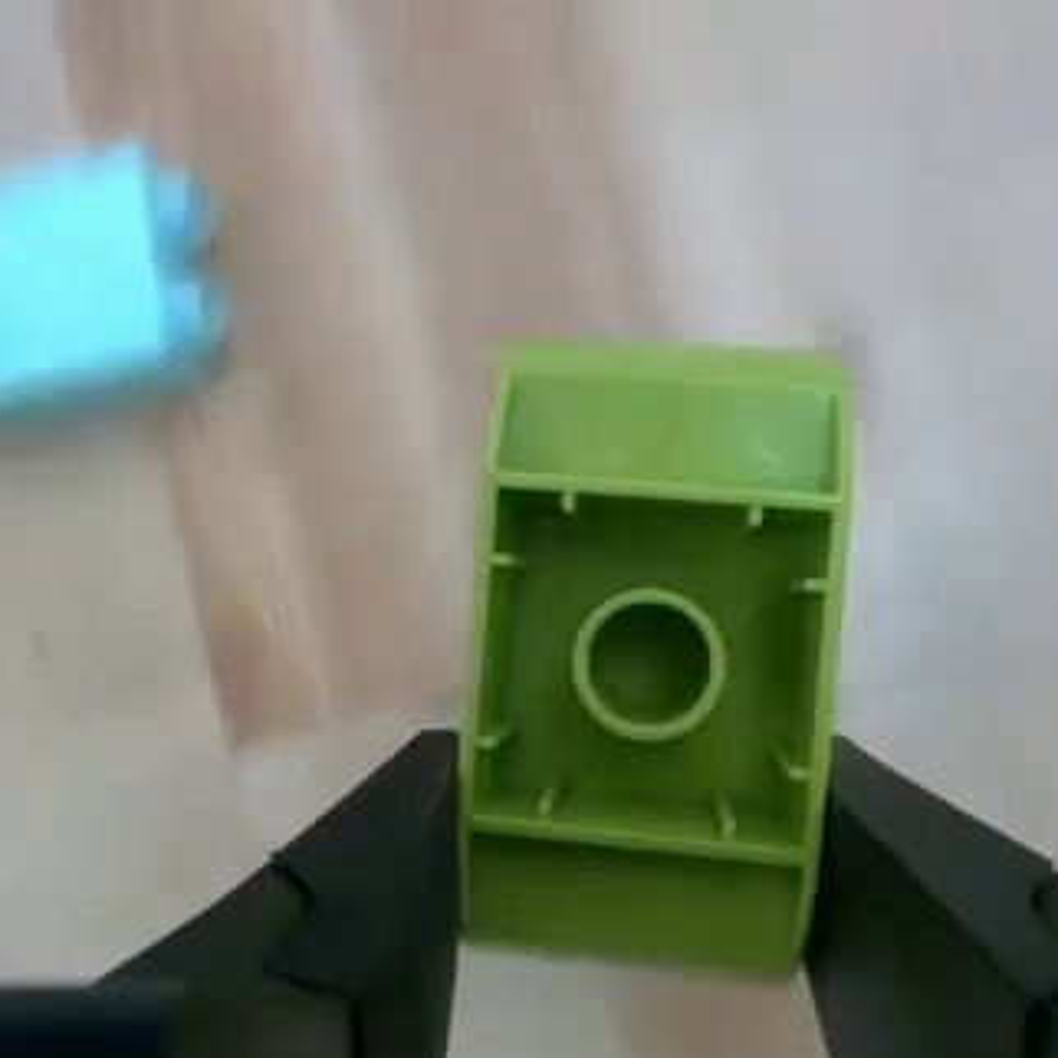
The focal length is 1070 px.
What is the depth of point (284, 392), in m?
0.16
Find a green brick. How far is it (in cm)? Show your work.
Pixel: (658, 662)
Edge pixels: (476, 638), (836, 669)
Size in the image = sqrt((836 - 476)**2 + (669 - 638)**2) = 361 px
Physical size ~ 3.1 cm
Depth = focal length * physical size / size in the image = 1070 * 3.1 / 361 = 9.2 cm
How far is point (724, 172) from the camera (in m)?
0.16
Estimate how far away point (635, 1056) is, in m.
0.15
